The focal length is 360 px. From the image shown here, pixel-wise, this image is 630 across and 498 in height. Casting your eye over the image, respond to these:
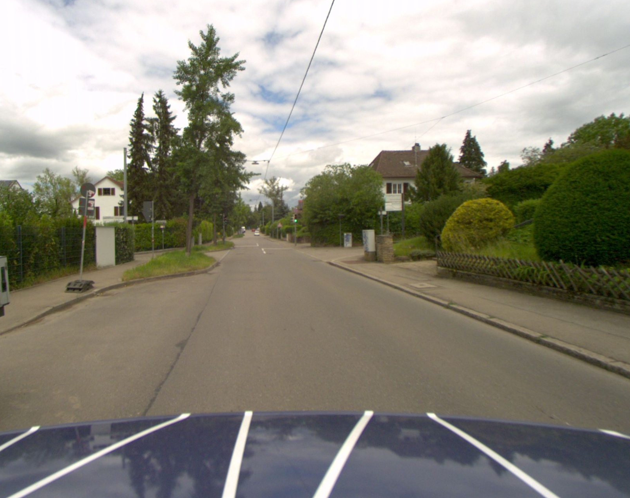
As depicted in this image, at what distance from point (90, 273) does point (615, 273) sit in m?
14.3

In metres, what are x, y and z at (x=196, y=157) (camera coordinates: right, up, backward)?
(-5.39, 4.06, -14.95)

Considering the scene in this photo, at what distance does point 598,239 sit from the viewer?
784 cm

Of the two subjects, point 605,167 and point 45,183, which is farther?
point 45,183

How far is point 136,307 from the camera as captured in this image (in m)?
7.69

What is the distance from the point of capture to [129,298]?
8893mm

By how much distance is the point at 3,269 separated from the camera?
24.8 feet

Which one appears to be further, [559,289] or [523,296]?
[523,296]

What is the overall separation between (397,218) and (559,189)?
2127 centimetres

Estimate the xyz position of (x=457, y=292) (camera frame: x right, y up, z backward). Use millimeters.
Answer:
(3264, -1035, -9472)

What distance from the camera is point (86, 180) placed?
160 feet

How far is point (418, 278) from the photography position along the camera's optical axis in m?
11.9

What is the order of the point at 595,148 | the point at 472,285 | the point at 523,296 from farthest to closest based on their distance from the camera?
the point at 595,148 > the point at 472,285 > the point at 523,296

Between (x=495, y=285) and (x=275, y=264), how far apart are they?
9707mm

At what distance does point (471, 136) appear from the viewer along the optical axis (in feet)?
194

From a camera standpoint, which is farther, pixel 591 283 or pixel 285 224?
pixel 285 224

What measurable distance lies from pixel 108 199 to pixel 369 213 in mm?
33691

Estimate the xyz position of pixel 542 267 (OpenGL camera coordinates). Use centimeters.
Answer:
(459, -36, -853)

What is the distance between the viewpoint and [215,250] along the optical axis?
1178 inches

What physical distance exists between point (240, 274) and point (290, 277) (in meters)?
2.41

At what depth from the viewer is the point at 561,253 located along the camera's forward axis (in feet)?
27.7

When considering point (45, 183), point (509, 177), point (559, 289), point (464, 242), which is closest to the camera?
point (559, 289)

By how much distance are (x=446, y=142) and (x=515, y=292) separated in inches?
1044
